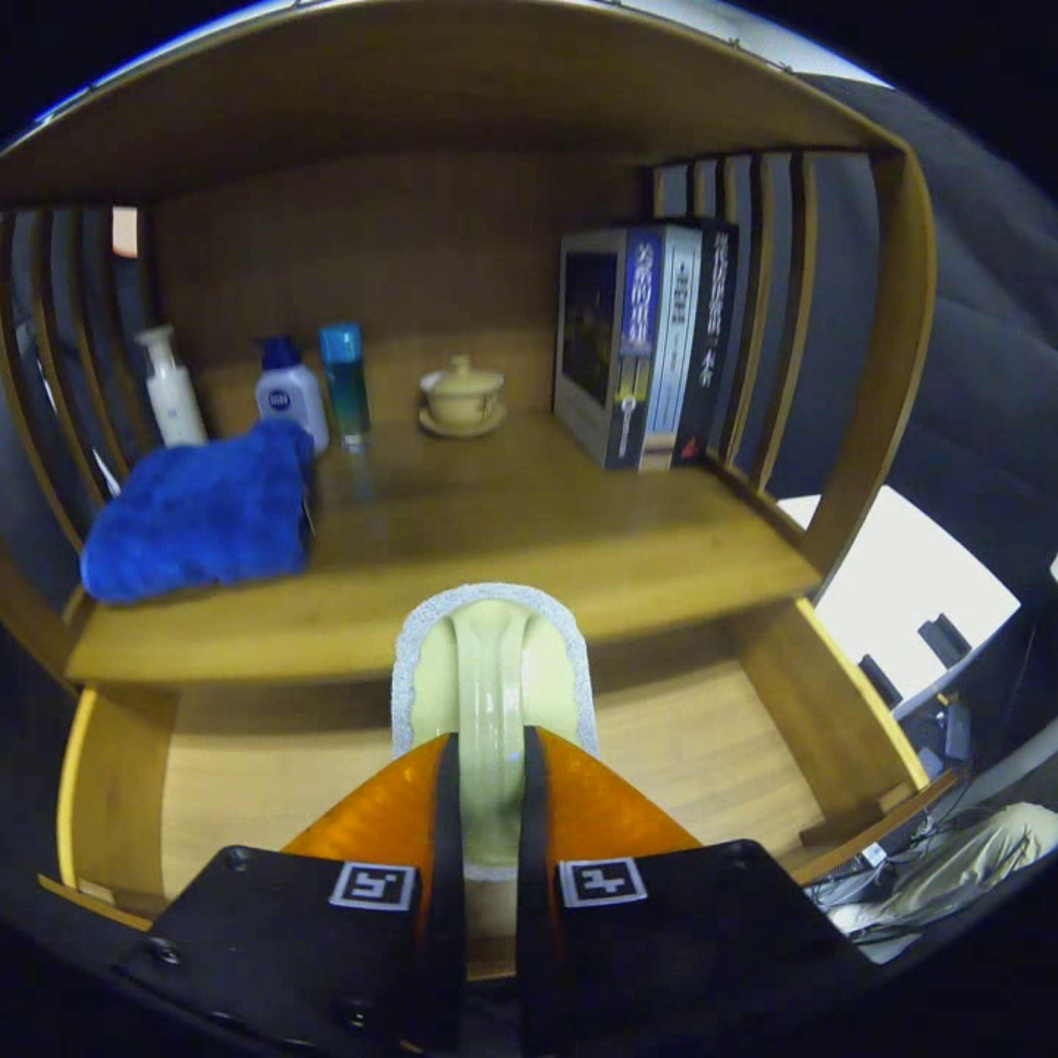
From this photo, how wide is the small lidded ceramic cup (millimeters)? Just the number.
82
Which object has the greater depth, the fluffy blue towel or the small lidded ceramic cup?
small lidded ceramic cup
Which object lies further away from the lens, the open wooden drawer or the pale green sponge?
open wooden drawer
